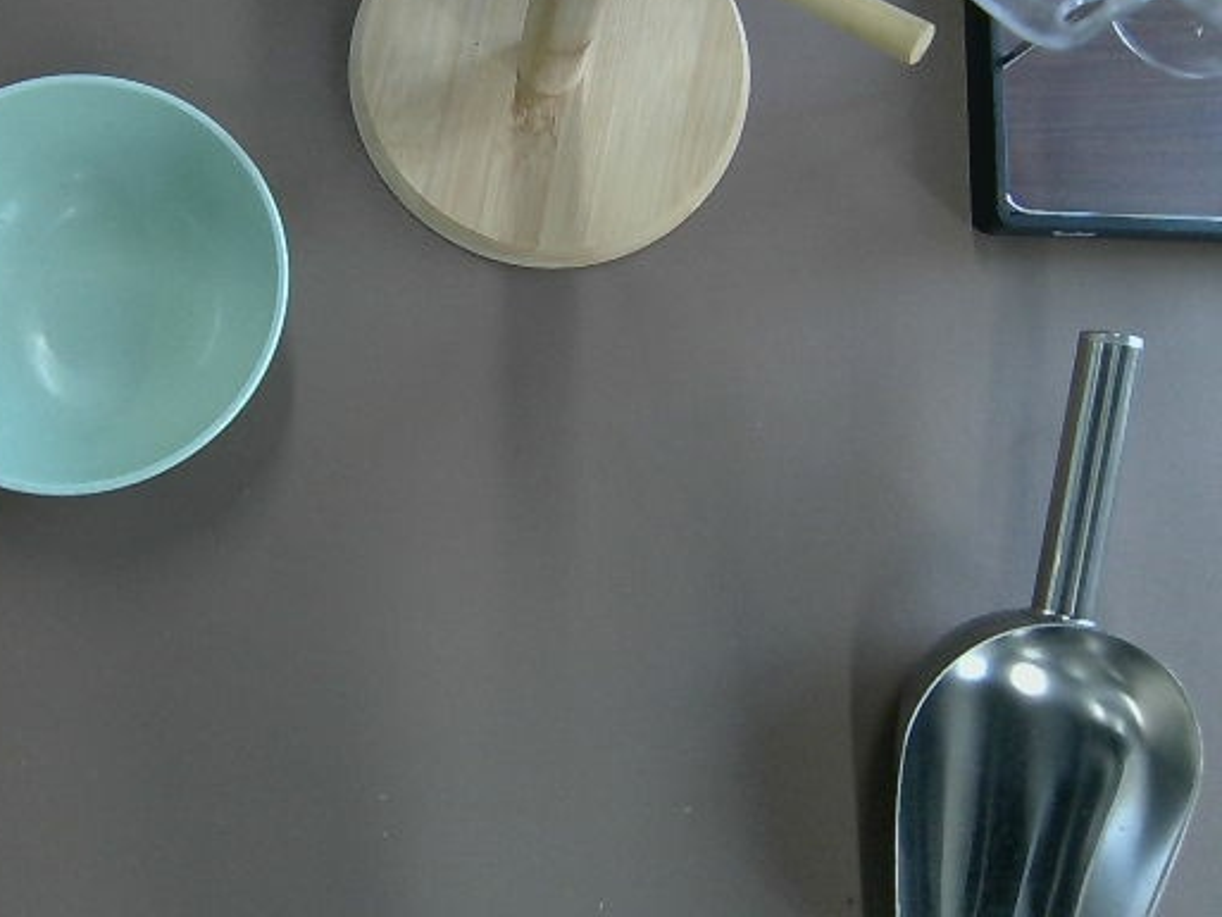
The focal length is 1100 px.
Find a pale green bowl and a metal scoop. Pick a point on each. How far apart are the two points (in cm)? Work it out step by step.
Pale green bowl: at (75, 263), depth: about 39.0 cm
Metal scoop: at (1049, 749), depth: about 36.8 cm
Offset in the image plane: about 37.2 cm
Depth offset = 39.0 - 36.8 = 2.2 cm
Distance = sqrt(offset in the image plane^2 + depth offset^2) = sqrt(37.2^2 + 2.2^2) = 37.3 cm
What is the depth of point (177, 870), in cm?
37.5
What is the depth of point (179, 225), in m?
0.384
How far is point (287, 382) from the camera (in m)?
0.400
